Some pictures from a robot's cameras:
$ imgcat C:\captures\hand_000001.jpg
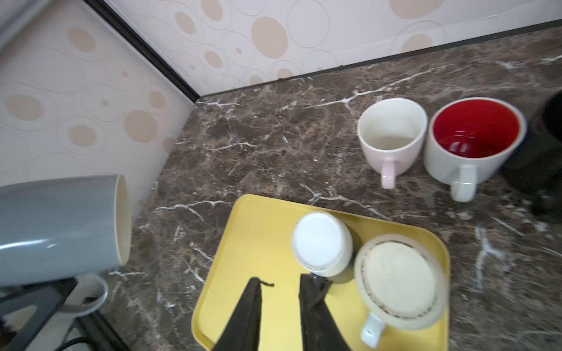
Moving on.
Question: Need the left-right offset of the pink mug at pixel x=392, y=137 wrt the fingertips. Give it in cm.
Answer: Around 18.2cm to the right.

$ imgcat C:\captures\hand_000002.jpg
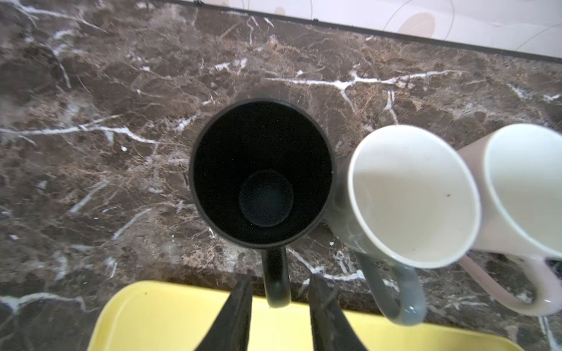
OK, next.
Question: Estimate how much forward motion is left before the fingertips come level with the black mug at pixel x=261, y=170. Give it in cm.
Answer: It's 12.9cm.

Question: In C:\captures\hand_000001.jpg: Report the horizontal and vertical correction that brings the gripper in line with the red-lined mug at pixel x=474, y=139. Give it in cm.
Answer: Translate 28.6cm to the right and 0.0cm up.

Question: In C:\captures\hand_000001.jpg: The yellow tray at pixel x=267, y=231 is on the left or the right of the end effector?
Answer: Left, no doubt.

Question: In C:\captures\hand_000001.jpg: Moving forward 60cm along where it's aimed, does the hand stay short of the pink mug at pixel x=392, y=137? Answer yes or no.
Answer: No.

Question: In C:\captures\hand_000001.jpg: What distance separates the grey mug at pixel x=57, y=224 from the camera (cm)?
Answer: The camera is 15.1cm from the grey mug at pixel x=57, y=224.

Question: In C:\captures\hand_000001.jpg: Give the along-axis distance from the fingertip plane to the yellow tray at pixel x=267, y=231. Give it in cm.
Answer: Around 24.2cm forward.

